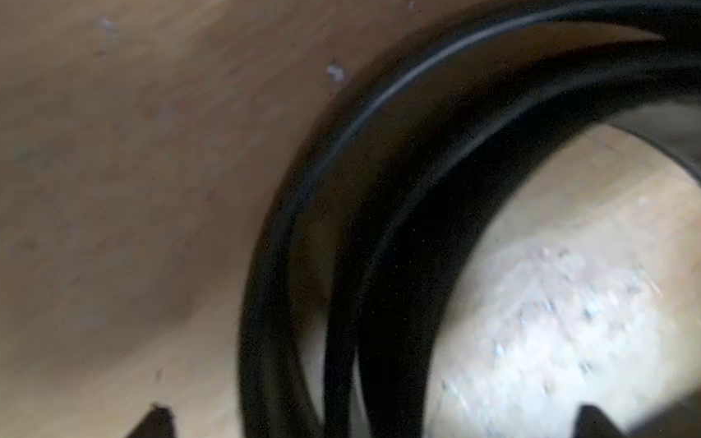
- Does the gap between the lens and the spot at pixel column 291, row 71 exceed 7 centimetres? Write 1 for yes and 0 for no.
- 1
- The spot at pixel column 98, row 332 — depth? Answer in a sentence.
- The spot at pixel column 98, row 332 lies at roughly 12.1 centimetres from the camera.
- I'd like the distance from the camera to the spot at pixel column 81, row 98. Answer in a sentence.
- The scene depth at the spot at pixel column 81, row 98 is 10.8 centimetres.
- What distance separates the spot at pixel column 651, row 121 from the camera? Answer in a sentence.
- Measured from the camera, the spot at pixel column 651, row 121 is 11.1 centimetres away.
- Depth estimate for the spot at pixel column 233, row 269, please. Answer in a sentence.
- Along the camera's viewing axis, the spot at pixel column 233, row 269 is 11.9 centimetres out.
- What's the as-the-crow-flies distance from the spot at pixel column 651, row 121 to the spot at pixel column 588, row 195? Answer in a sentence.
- distance from the spot at pixel column 651, row 121 to the spot at pixel column 588, row 195 is roughly 1.9 centimetres
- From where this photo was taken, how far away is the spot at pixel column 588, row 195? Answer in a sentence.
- The spot at pixel column 588, row 195 is at a depth of 12.1 centimetres.
